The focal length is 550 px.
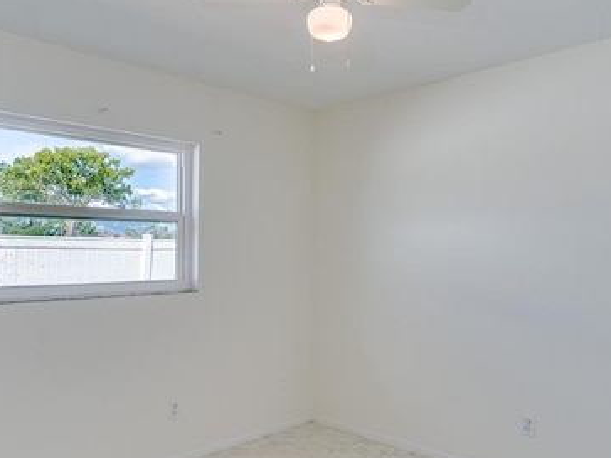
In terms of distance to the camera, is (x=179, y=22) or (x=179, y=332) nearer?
(x=179, y=22)

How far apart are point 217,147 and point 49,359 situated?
5.60 ft

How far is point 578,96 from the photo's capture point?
3060 mm

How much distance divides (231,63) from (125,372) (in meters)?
1.92

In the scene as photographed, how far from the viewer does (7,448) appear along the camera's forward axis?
8.65ft

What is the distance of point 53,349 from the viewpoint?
2843 millimetres

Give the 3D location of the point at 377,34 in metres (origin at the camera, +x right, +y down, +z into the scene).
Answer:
(0.36, -0.98, 2.86)

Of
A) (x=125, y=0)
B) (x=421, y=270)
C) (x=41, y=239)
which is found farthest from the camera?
(x=421, y=270)

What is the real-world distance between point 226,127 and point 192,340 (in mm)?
1457

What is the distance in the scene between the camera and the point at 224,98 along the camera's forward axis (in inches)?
148

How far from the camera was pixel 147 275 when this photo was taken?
3410 millimetres

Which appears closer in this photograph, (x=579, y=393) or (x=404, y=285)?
(x=579, y=393)

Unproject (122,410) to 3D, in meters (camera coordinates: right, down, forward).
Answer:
(-1.08, 1.06, 3.10)

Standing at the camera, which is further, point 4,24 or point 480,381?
point 480,381

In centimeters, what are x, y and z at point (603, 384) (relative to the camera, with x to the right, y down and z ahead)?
(157, 83, 289)

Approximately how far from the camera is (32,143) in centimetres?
294

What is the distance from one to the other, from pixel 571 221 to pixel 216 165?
7.17ft

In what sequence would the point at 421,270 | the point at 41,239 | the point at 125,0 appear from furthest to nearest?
the point at 421,270 → the point at 41,239 → the point at 125,0

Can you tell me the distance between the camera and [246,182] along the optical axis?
3890 millimetres

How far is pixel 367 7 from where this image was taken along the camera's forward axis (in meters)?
2.55

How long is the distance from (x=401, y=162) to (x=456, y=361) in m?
1.38

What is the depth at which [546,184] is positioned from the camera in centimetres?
316

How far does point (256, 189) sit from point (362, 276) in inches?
39.6
